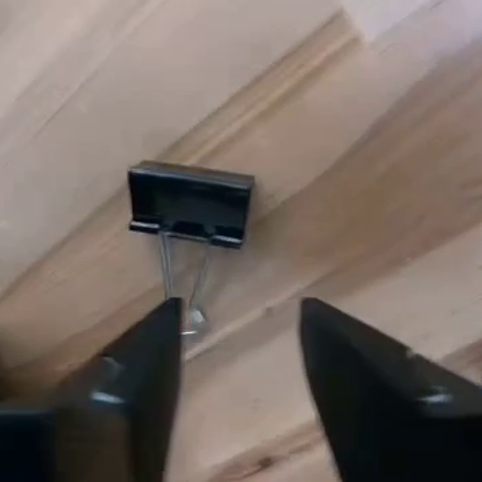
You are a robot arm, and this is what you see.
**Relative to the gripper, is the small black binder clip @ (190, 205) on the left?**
yes

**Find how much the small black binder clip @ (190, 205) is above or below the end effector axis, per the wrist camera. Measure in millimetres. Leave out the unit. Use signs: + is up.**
+22

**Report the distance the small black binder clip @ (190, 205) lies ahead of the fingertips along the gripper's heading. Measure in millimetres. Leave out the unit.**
28

